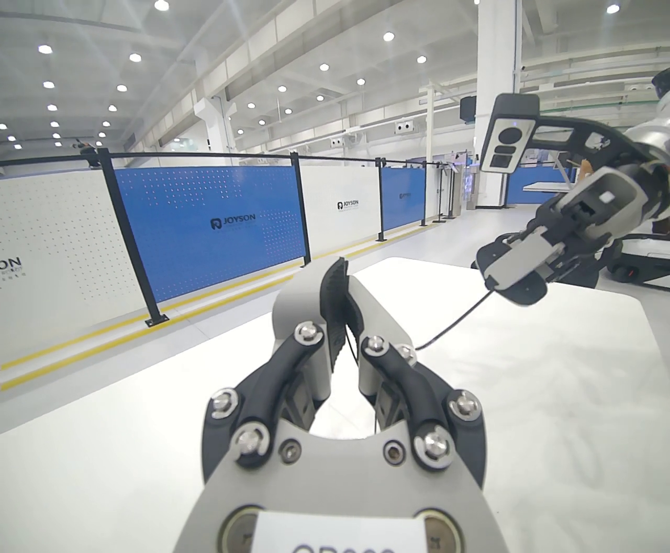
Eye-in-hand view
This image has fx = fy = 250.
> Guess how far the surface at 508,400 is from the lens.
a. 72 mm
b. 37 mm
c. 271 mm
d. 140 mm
c
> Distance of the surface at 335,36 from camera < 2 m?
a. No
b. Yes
a
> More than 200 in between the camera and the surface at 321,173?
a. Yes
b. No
b
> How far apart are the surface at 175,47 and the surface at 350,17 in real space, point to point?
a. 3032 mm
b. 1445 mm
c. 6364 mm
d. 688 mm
a
